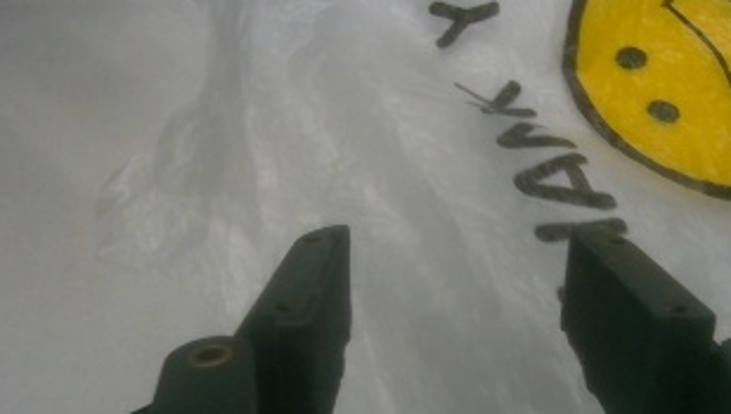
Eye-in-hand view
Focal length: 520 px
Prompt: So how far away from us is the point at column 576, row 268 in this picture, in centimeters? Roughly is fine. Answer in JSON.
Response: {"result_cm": 9}

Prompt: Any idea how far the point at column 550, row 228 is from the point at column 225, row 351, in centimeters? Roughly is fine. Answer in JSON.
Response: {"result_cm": 13}

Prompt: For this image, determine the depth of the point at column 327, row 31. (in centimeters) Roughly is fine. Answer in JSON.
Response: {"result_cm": 23}

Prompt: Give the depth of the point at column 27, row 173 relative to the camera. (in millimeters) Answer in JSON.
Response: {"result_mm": 205}

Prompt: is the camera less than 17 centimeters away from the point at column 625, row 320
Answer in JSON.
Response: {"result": true}

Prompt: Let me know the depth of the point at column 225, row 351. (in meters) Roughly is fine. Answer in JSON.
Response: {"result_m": 0.07}

